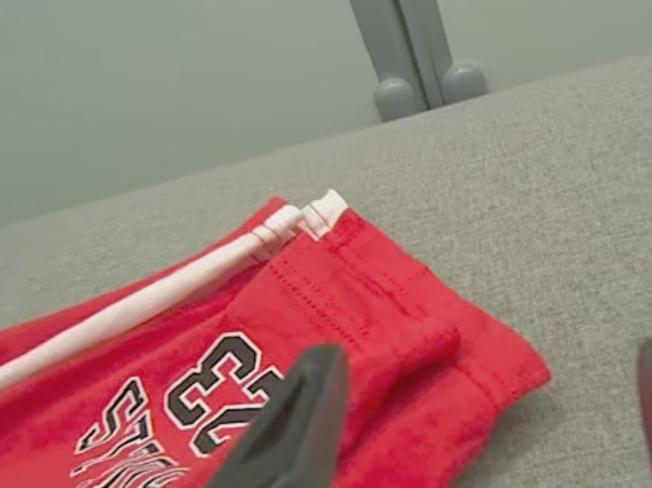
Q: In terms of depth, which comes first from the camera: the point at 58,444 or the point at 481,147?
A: the point at 58,444
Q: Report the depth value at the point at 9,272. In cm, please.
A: 37.3 cm
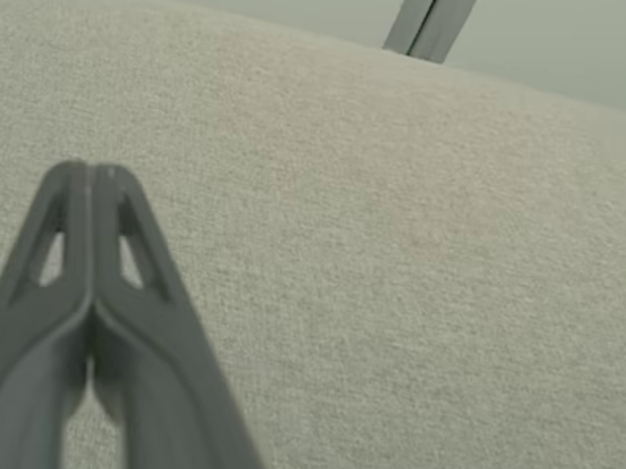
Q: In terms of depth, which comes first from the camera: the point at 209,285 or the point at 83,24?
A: the point at 209,285
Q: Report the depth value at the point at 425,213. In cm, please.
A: 39.0 cm
